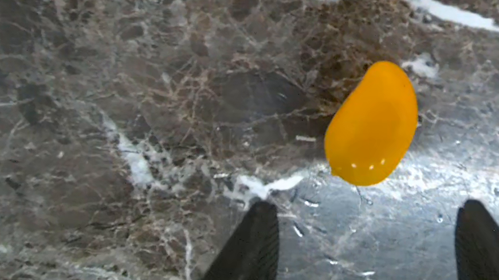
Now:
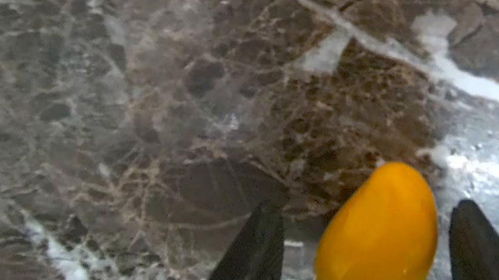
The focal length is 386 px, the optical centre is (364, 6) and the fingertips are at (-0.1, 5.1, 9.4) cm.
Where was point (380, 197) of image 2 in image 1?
[372, 87]
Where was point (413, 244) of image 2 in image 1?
[396, 123]
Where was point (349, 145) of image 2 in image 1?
[351, 58]
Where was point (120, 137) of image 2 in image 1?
[179, 52]
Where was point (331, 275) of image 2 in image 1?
[335, 147]
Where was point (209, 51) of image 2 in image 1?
out of view
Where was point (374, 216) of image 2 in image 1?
[367, 102]
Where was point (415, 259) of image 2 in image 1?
[398, 134]
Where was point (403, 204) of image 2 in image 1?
[390, 91]
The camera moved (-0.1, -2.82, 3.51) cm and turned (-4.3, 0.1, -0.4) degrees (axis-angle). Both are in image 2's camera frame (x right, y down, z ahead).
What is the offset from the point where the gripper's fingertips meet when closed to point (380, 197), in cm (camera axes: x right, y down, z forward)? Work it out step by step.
Same point in image 1: (372, 87)
Lens distortion: small
With the camera's turn undone = (372, 87) rotated by (4.3, -0.1, 0.4) degrees = (371, 57)
Parallax in y = 57 − 197 = -140 px
Pixels from centre = 57 − 6 = 51 px
Depth = (focal length × move down − pixels from centre × move ahead) / parallax = (386 × (-2.82) − 51 × 3.51) / (-140) = (-1088.52 − 179.01) / (-140) = -1267.53 / (-140) = 9.1 cm
Right of the camera ≈ 0.4 cm
Down from the camera ≈ 4.2 cm
Offset = (right, down, depth) − fingertips = (0.4, 4.2, 9.1) − (-0.1, 5.1, 9.4) = (0.5, -0.9, -0.3) cm
Between the fingers? yes
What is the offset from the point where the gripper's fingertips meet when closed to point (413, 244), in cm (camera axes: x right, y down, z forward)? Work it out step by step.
Same point in image 1: (396, 123)
Lens distortion: small
With the camera's turn undone = (396, 123) rotated by (4.3, -0.1, 0.4) degrees = (394, 92)
Parallax in y = 92 − 244 = -152 px
Pixels from centre = 92 − 6 = 86 px
Depth = (focal length × move down − pixels from centre × move ahead) / parallax = (386 × (-2.82) − 86 × 3.51) / (-152) = (-1088.52 − 301.86) / (-152) = -1390.38 / (-152) = 9.1 cm
Right of the camera ≈ 1.2 cm
Down from the camera ≈ 5.3 cm
Offset = (right, down, depth) − fingertips = (1.2, 5.3, 9.1) − (-0.1, 5.1, 9.4) = (1.3, 0.2, -0.3) cm
Between the fingers? yes
